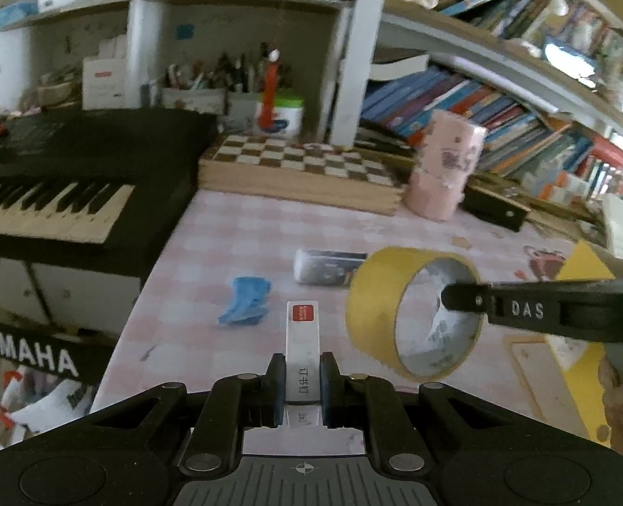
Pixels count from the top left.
Tell me how much more distant the pink checked table @ (231, 236) is than the small white staple box @ (303, 345). Tell me briefly.

Around 249 mm, I think.

Farther one, the blue crumpled scrap @ (247, 301) or the black keyboard @ (41, 189)? Tell me briefly.

It would be the black keyboard.

Could you estimate how far the surface at (20, 288) is from the camera? Tell me briefly.

It's roughly 784 mm from the lens.

Compare the depth of the surface at (491, 345) and the surface at (137, 319); which is closer to the camera? Tell me briefly.

The surface at (137, 319) is nearer.

